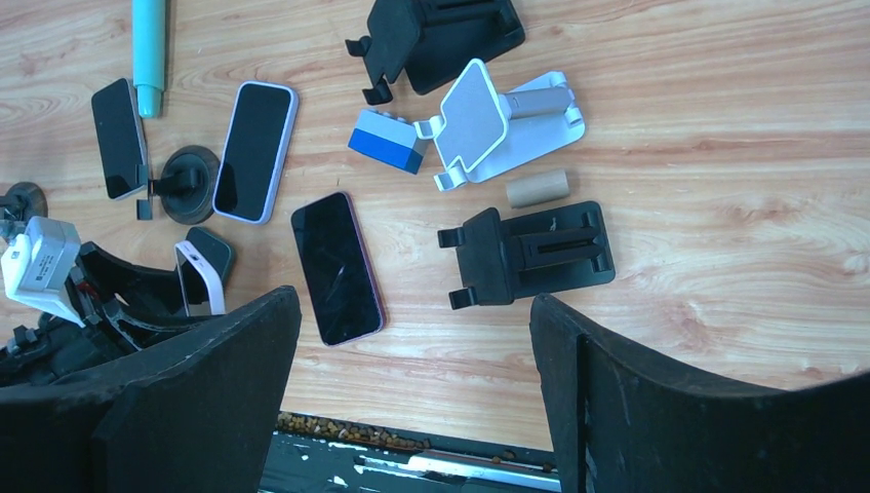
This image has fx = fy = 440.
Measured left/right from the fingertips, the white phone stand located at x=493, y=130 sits 5.1 centimeters right.
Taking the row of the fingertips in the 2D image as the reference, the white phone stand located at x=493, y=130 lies above it.
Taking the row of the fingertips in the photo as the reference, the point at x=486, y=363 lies below it.
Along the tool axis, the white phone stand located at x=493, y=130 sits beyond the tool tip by 18.3 centimeters.
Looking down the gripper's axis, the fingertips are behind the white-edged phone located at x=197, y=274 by 15.7 centimeters.
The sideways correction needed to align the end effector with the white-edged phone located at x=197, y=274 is 21.2 centimeters left.
